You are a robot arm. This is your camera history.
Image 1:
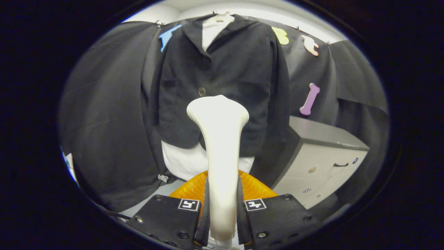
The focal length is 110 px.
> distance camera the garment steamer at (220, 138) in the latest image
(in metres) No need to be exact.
It's about 0.13m away.
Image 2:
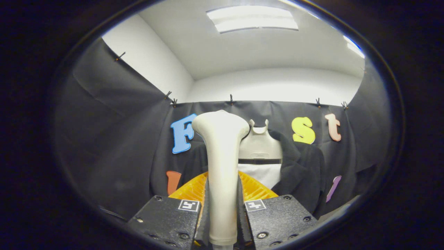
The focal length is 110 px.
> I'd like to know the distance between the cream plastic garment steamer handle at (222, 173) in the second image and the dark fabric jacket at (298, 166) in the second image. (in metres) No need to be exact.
roughly 0.19m
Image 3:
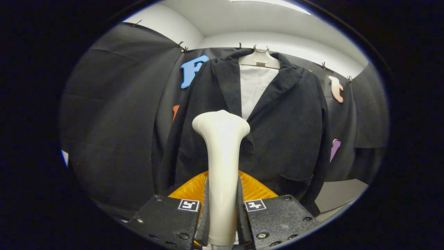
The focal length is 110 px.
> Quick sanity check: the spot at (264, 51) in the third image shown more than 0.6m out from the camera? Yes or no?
No
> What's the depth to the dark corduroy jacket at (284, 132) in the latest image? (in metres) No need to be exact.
I'd estimate 0.22m.
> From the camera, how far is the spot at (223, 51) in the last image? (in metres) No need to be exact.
0.78m or so.
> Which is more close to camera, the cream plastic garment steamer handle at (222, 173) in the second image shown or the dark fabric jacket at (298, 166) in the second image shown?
The cream plastic garment steamer handle is closest.
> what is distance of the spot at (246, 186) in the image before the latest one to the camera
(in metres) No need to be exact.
Depth: 0.10m.
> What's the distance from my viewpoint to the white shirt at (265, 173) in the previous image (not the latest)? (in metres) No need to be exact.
0.22m or so.
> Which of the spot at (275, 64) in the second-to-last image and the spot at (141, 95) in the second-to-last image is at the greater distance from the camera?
I'd go with the spot at (275, 64) in the second-to-last image.
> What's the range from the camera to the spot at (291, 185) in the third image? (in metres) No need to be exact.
Depth: 0.18m.
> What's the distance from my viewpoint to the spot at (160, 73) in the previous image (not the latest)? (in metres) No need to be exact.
1.18m or so.
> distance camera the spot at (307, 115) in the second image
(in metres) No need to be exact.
0.70m.
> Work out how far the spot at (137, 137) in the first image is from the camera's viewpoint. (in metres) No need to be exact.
Roughly 0.76m.
